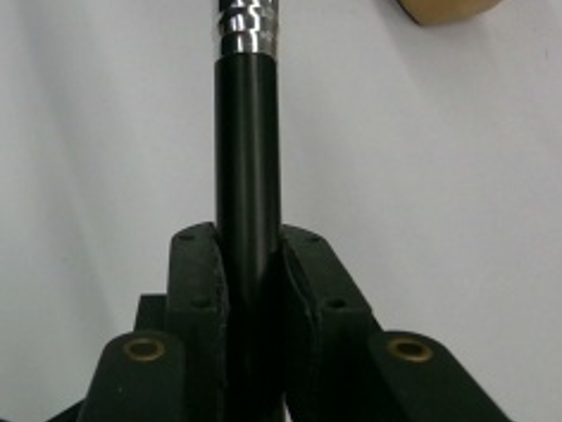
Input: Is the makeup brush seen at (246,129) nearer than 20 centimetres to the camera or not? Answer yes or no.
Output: yes
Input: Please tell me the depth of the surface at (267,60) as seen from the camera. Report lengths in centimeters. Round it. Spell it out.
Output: nine centimetres
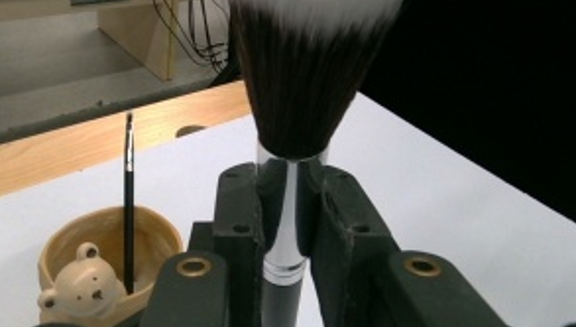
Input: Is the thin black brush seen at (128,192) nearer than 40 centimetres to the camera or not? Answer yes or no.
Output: yes
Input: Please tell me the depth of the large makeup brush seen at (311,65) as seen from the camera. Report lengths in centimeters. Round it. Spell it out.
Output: seven centimetres
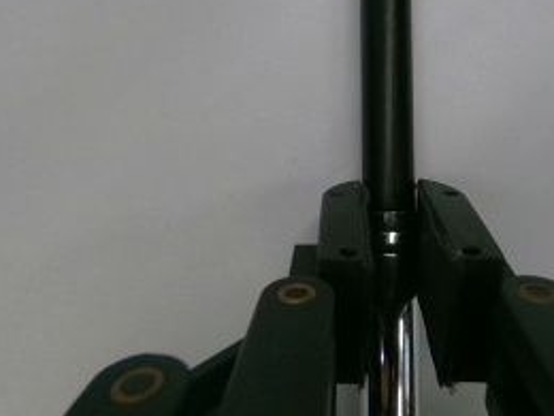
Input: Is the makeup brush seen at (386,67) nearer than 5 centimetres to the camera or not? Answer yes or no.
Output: no
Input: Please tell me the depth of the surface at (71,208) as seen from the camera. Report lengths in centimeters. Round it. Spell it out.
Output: twelve centimetres
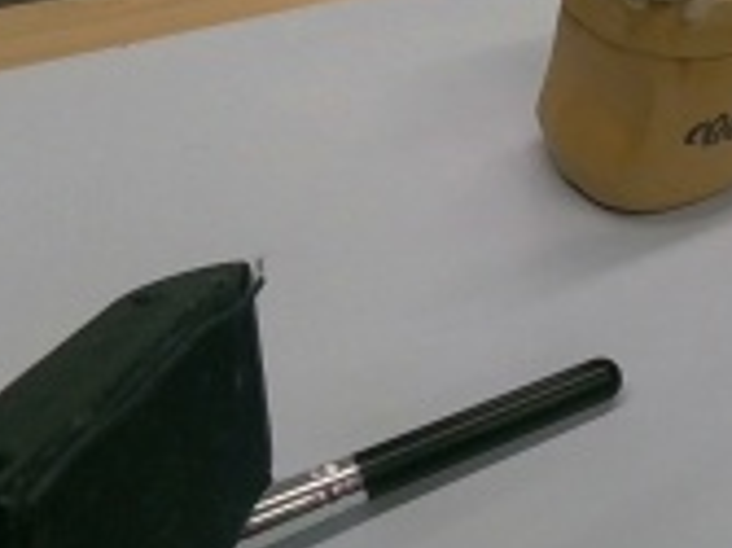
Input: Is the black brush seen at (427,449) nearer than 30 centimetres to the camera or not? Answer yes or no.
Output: yes
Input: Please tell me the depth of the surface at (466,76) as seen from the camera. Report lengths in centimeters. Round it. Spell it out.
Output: thirty-eight centimetres
